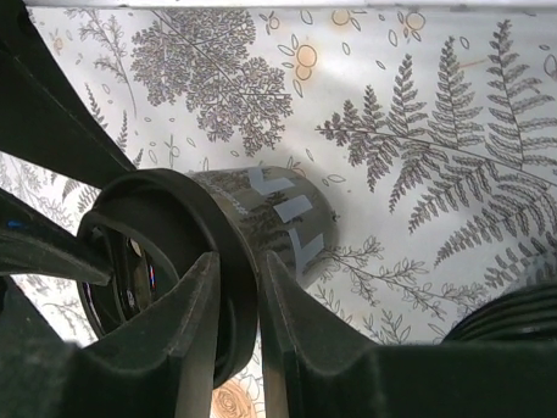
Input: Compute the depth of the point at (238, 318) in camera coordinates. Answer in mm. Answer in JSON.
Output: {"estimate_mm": 164}
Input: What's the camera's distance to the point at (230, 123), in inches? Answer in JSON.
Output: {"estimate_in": 10.3}
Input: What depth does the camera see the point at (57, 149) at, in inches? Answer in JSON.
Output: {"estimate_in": 7.1}
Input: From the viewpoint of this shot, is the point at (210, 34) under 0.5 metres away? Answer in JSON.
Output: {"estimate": true}
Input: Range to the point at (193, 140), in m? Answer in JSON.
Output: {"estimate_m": 0.281}
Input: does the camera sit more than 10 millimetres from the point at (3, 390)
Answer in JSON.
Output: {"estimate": true}
